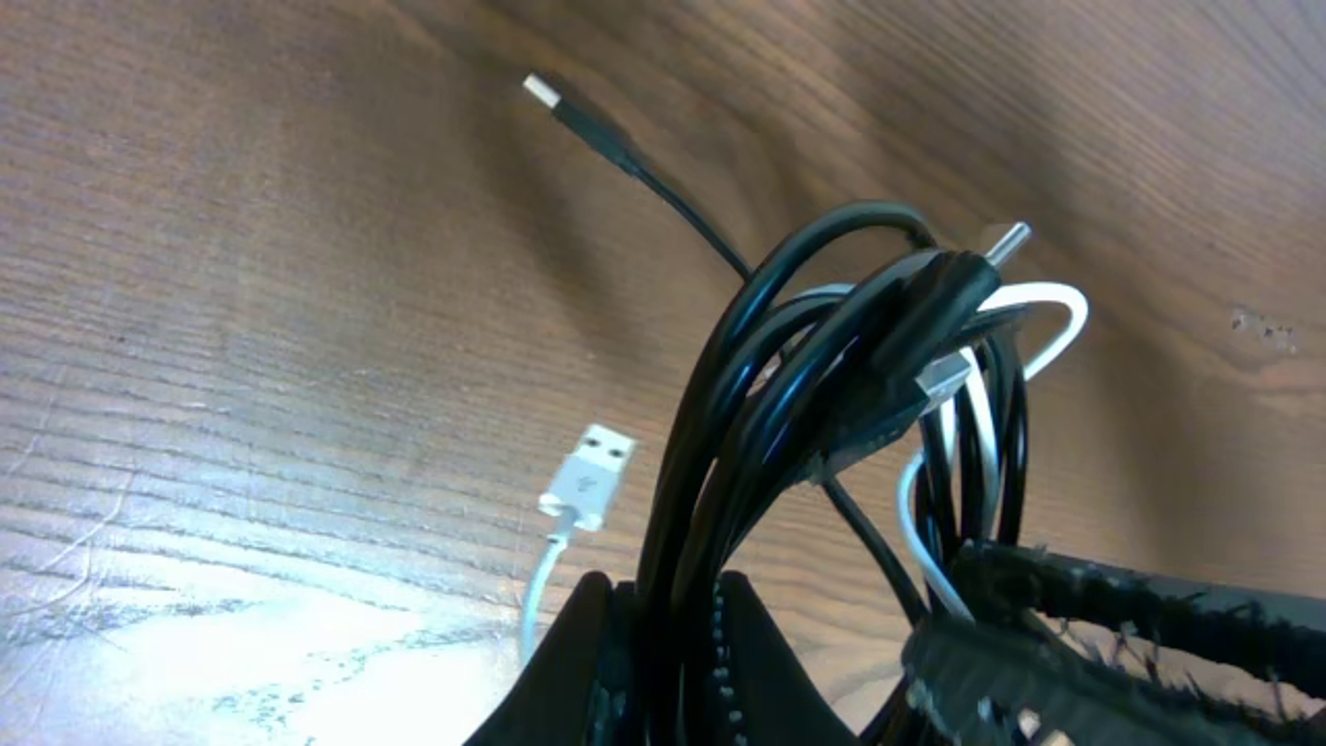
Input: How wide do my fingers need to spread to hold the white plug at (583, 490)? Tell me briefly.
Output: 22 mm wide.
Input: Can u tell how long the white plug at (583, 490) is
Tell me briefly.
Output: I'd put the white plug at (583, 490) at 32 mm.
